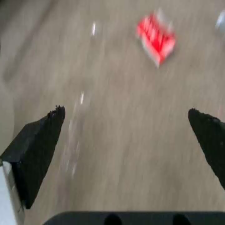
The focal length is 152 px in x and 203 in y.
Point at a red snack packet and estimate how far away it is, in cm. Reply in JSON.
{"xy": [155, 39], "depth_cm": 51.6}
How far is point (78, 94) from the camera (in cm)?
48.1
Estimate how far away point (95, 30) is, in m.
0.63
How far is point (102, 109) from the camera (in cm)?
44.5
